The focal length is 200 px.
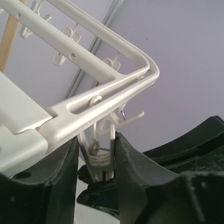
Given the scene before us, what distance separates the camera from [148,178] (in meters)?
0.07

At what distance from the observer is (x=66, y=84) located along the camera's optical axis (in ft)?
3.00

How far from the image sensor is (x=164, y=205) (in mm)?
43

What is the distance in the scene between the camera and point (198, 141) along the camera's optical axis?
0.16m

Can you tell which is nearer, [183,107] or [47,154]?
[47,154]

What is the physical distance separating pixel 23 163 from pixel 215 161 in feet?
0.42

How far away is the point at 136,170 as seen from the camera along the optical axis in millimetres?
79

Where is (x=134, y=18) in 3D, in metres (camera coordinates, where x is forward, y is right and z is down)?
(0.790, 0.087, -0.366)

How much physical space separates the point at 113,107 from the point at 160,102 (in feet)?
2.05

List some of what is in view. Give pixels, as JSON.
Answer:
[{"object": "small white clip", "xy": [101, 150]}]

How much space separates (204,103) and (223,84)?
0.264ft

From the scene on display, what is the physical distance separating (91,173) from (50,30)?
0.523 ft

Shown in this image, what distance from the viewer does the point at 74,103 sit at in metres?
0.14

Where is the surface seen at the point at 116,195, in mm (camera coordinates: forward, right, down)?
(150, 3, 63)

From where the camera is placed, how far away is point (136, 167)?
0.272 feet

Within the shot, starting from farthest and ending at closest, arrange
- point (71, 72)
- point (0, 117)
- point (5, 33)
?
1. point (71, 72)
2. point (5, 33)
3. point (0, 117)

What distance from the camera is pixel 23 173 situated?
73 millimetres

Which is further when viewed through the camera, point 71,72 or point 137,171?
point 71,72
